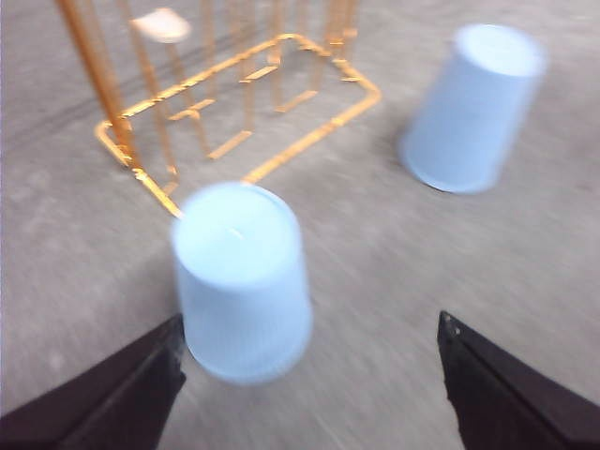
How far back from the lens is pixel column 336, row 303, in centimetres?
30.1 cm

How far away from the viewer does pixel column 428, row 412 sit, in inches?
10.5 in

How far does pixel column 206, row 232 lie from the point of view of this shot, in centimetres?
19.6 cm

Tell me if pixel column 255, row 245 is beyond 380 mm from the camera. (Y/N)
N

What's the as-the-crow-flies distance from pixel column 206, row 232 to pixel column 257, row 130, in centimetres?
20.6 cm

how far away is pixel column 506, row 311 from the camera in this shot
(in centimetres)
30.7 cm

